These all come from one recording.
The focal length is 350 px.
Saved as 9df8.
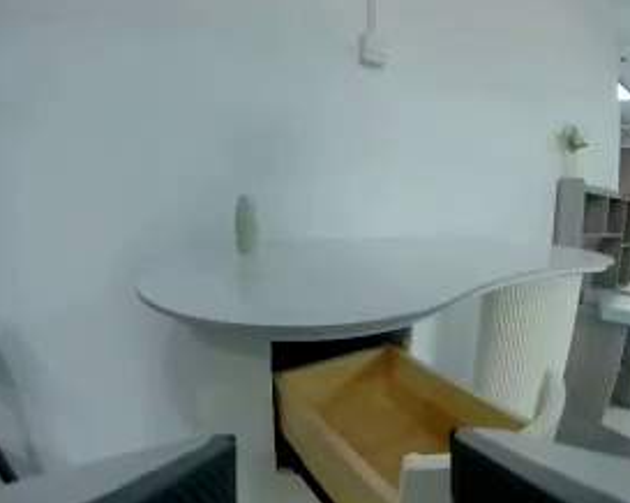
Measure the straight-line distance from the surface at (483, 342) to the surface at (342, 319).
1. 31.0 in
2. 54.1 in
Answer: 1
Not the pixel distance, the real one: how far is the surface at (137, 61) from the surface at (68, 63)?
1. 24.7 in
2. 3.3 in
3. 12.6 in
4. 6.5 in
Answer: 4
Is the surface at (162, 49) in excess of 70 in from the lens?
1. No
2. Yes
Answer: 1
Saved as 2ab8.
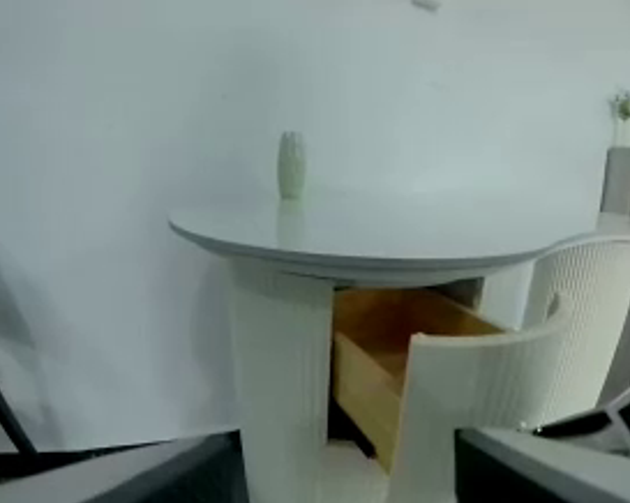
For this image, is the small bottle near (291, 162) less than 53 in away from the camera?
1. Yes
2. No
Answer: 1
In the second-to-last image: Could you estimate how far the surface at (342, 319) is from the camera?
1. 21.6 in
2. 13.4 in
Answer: 2
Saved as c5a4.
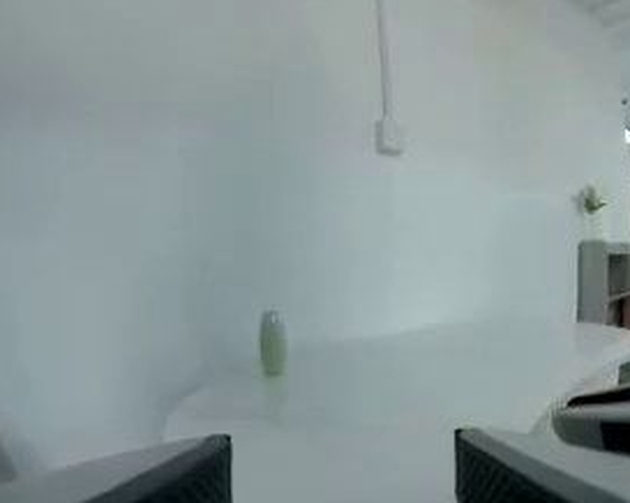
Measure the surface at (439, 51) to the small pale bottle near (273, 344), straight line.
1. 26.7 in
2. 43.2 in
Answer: 2
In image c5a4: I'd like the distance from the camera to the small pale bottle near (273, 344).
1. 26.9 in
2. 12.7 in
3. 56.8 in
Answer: 1
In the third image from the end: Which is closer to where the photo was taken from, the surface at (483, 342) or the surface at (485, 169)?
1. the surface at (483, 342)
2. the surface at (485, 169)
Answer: 1
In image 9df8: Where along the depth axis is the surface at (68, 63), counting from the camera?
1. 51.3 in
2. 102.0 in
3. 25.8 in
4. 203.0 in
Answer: 3
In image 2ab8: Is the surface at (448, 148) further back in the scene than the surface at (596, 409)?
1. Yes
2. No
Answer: 1
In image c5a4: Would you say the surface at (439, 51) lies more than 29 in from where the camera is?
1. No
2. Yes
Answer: 2
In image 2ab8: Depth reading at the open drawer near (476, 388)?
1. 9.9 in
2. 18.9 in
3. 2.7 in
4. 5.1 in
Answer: 1
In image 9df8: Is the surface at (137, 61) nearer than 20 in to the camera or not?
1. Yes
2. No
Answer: 2
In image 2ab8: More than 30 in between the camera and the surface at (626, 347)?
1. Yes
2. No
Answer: 1
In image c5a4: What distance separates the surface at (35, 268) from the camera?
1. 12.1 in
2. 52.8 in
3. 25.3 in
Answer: 3
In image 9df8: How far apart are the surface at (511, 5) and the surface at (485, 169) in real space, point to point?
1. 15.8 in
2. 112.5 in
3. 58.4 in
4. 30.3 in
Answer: 4
